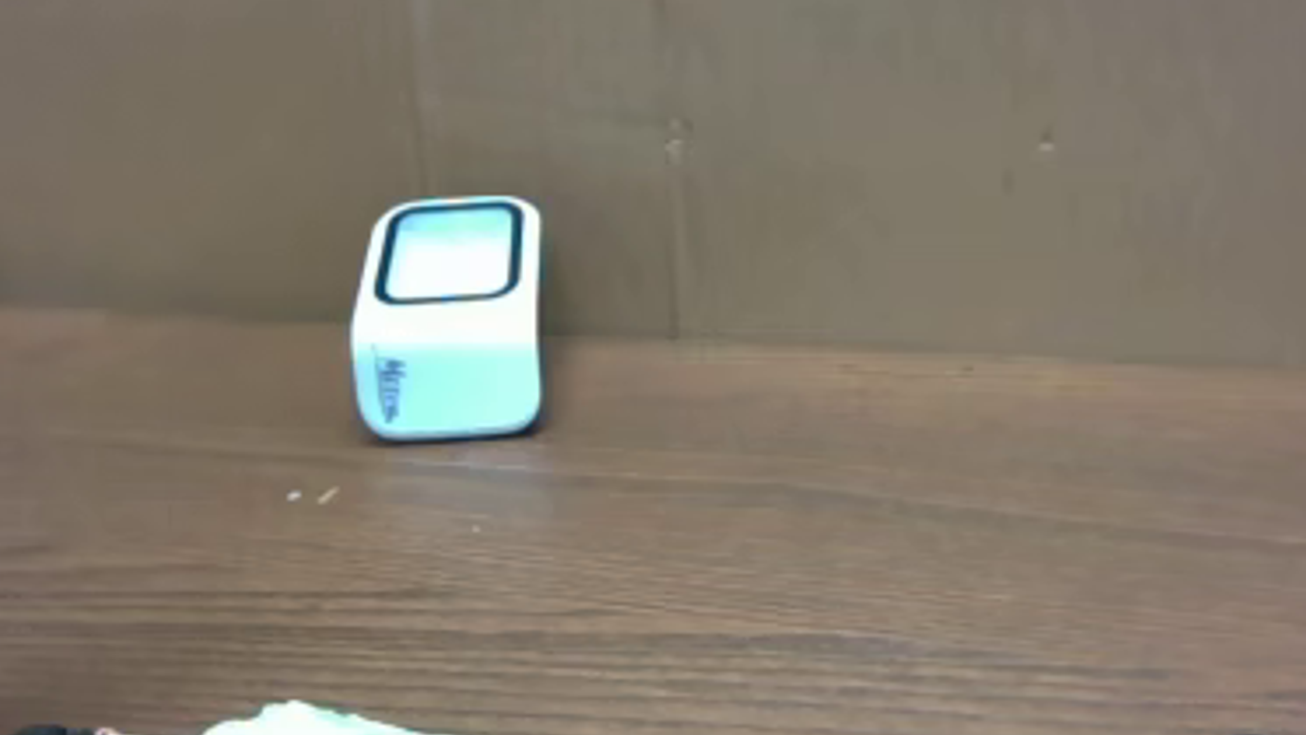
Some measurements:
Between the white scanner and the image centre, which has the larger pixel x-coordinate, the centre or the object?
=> the centre
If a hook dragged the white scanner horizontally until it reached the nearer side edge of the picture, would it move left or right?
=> left
